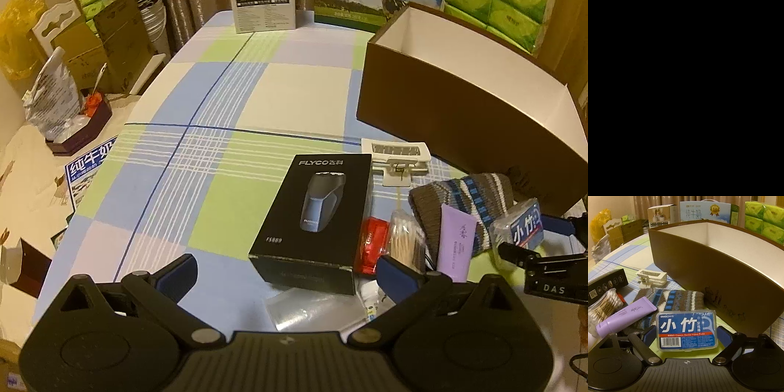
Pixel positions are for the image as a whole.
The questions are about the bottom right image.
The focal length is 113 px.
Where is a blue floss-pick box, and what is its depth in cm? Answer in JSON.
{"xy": [687, 328], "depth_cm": 14.6}
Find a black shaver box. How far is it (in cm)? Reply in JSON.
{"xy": [602, 285], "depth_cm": 19.3}
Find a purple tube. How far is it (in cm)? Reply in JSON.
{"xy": [626, 315], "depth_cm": 16.3}
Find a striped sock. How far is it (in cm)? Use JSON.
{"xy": [672, 298], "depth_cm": 20.8}
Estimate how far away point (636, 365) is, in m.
0.049
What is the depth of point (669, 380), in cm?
4.2
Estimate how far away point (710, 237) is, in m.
0.392
